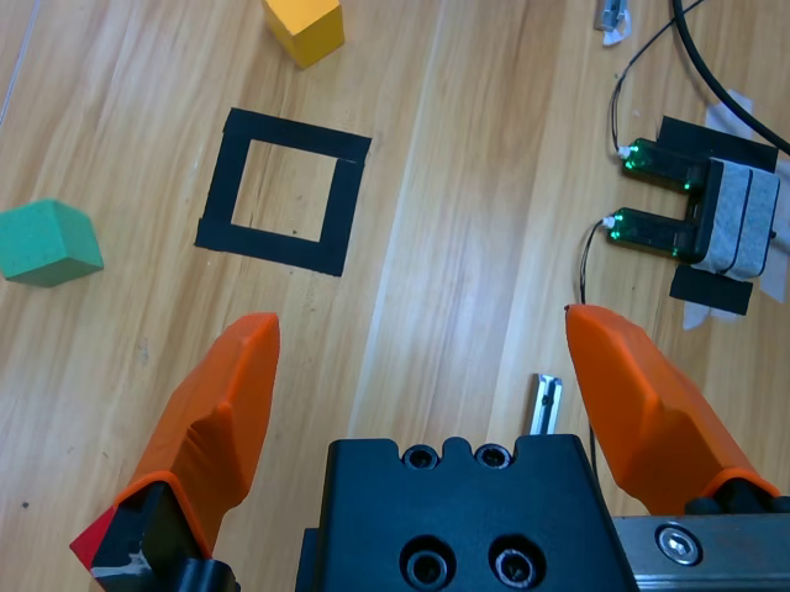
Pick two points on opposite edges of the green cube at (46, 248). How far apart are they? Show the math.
Real span ≈ 5.4 cm
Edge pixels: (33, 203), (57, 283)
Apparent span = √((57 - 33)² + (283 - 203)²) = 84 px
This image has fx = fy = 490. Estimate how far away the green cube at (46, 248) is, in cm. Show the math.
Depth = focal length · real span / apparent span = 490 · 5.4 / 84 = 31.5 cm
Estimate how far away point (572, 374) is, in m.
0.330
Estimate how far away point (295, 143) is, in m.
0.341
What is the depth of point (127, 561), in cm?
6.8
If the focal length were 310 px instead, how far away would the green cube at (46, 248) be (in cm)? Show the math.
Depth = focal length · real span / apparent span = 310 · 5.4 / 84 = 19.9 cm
